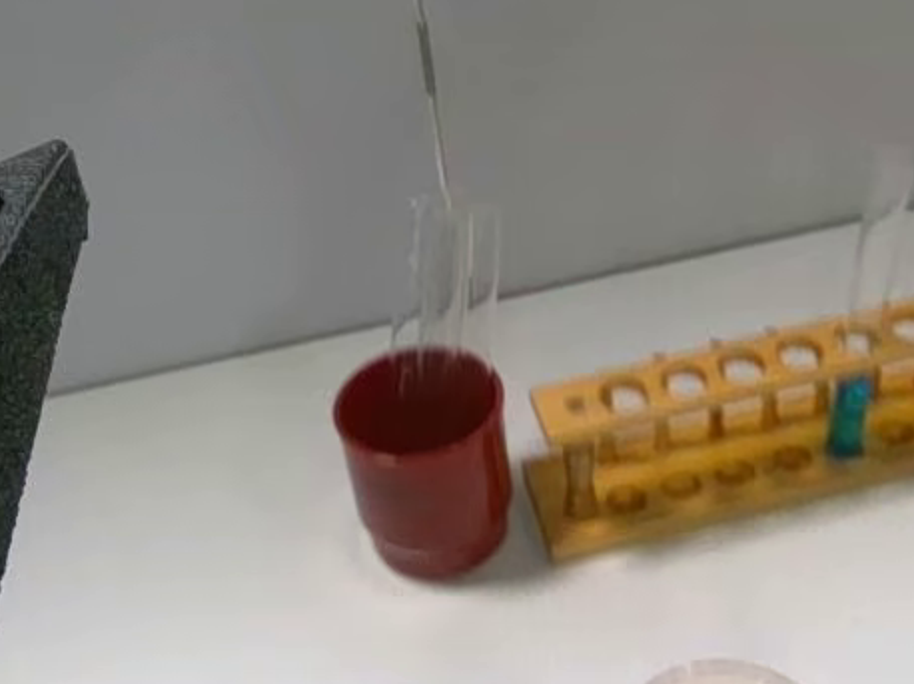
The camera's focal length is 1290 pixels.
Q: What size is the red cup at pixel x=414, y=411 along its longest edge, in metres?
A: 0.11 m.
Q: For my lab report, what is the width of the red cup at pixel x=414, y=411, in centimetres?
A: 7 cm.
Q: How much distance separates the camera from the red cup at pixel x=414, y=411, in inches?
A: 25 in.
